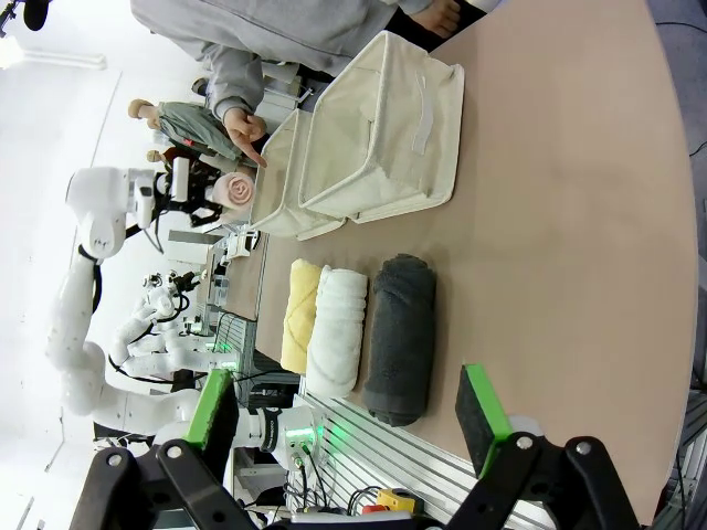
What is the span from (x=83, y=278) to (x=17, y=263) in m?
4.73

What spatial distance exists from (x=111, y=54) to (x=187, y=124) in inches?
123.89

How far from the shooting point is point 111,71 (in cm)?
433.9

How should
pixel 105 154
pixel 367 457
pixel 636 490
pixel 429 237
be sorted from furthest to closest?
pixel 105 154
pixel 367 457
pixel 429 237
pixel 636 490

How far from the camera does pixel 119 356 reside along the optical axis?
1882 millimetres

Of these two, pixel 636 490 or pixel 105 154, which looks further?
pixel 105 154

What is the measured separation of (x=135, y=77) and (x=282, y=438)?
18.424ft

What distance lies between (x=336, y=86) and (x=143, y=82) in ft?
18.11

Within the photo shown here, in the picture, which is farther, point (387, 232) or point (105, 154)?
point (105, 154)

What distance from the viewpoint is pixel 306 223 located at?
0.82m

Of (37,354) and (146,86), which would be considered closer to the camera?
(37,354)

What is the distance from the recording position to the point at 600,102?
0.32 metres

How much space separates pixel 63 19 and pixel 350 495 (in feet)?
18.41

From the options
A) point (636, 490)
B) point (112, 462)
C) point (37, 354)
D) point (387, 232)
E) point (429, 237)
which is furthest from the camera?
point (37, 354)

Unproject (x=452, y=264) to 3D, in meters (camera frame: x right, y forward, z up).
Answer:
(0.123, 0.495, 0.010)

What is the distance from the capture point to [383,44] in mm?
498

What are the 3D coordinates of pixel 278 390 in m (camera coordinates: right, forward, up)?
(-0.445, 2.262, -0.692)

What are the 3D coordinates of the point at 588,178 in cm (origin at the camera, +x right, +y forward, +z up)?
(22.3, 33.1, 9.0)

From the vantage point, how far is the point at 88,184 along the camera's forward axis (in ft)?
2.00

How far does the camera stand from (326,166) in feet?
2.34

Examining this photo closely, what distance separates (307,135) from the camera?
72.9cm

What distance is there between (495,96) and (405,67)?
124 millimetres

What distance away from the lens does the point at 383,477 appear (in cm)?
77.8
